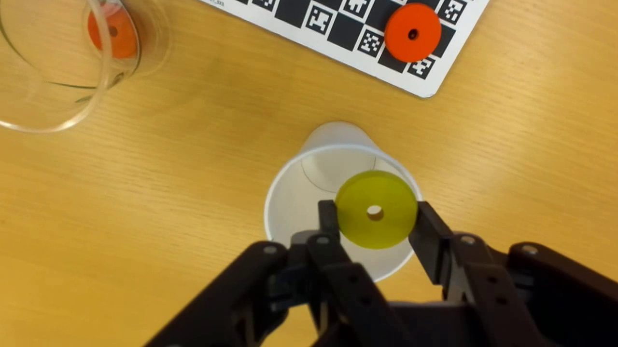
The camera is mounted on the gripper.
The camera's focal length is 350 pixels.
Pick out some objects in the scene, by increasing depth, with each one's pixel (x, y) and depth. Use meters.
1. red-orange disc: [413, 33], 0.243 m
2. black and white checkerboard: [349, 32], 0.250 m
3. clear glass cup: [59, 59], 0.273 m
4. white cup: [335, 152], 0.289 m

